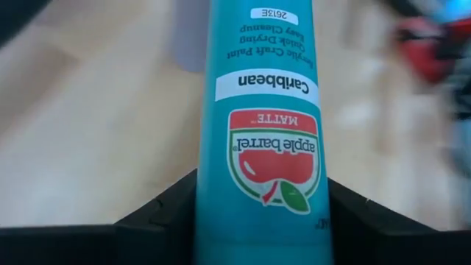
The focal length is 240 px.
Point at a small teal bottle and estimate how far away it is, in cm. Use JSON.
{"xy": [263, 216], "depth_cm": 6.6}
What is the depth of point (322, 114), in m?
0.279
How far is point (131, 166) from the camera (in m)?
0.177
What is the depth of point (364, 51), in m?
0.367
